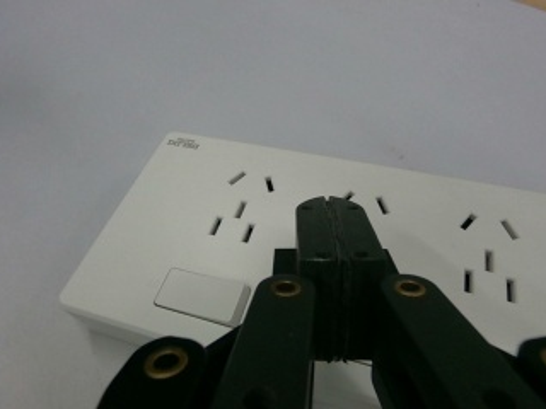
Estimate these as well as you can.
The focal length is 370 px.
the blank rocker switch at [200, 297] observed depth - 12 centimeters.
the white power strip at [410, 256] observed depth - 12 centimeters.
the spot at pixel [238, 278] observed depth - 12 centimeters.
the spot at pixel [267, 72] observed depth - 23 centimeters.
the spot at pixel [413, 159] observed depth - 18 centimeters.
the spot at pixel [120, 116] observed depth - 22 centimeters.
